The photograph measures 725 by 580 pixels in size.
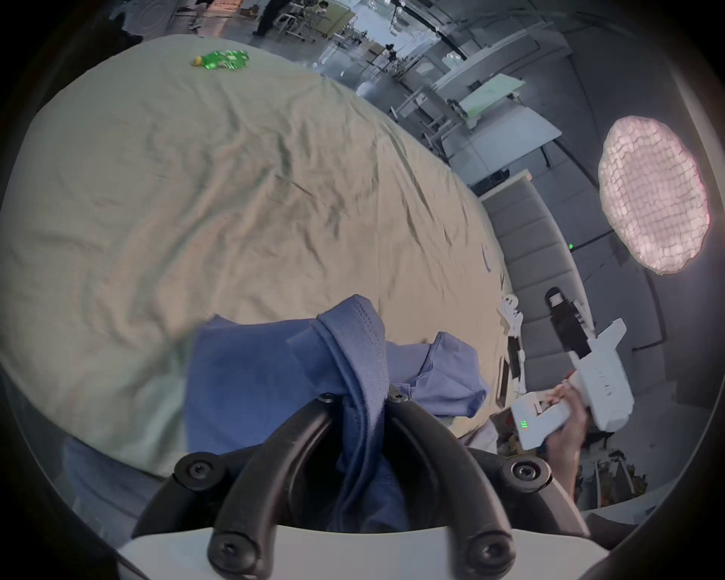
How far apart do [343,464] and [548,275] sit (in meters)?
1.094

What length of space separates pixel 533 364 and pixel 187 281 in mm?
1103

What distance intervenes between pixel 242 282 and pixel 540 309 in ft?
3.526

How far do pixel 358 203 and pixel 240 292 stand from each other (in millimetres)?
256

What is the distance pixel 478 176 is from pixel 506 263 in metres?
2.195

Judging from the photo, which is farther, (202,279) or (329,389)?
(202,279)

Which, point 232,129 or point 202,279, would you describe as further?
point 232,129

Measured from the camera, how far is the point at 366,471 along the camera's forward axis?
7.1 centimetres

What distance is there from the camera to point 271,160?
0.268 m

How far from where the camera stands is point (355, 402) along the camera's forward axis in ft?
0.272

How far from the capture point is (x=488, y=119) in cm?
244.1

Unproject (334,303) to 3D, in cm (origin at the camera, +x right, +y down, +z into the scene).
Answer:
(-3.5, 1.5, 26.4)

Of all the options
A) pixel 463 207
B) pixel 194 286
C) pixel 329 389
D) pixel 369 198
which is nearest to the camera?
pixel 329 389

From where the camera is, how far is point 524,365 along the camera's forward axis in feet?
2.387

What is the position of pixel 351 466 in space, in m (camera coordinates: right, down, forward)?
(-0.005, 0.076, 0.073)

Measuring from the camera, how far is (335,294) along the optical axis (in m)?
0.270

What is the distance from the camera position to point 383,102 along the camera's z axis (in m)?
2.581

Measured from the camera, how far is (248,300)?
19.9cm

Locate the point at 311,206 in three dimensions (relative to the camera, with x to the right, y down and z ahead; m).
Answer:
(-0.074, -0.122, 0.290)

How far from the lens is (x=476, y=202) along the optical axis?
3.383 feet

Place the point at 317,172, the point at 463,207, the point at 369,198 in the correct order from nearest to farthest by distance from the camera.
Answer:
the point at 317,172
the point at 369,198
the point at 463,207

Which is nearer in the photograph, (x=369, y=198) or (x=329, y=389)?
(x=329, y=389)

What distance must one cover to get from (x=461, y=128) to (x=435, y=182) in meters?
3.851
